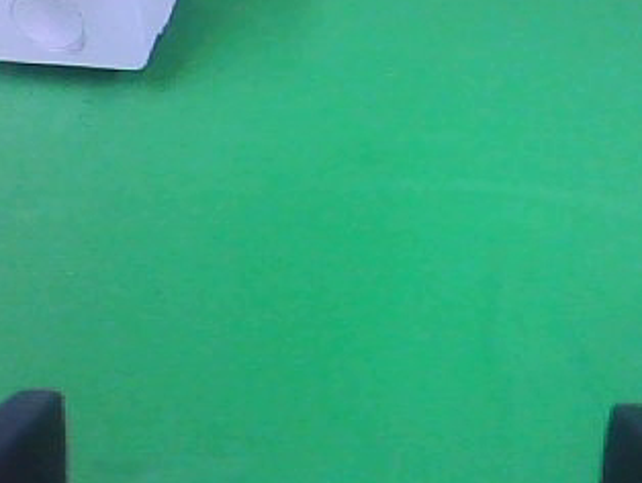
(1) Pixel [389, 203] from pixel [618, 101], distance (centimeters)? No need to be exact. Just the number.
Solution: 15
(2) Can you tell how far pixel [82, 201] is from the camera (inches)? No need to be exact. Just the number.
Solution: 19
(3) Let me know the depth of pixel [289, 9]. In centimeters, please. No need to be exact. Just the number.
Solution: 59
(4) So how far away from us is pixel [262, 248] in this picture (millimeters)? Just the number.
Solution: 471
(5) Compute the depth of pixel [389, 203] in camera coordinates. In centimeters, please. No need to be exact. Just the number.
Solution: 49
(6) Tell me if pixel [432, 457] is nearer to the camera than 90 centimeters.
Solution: Yes
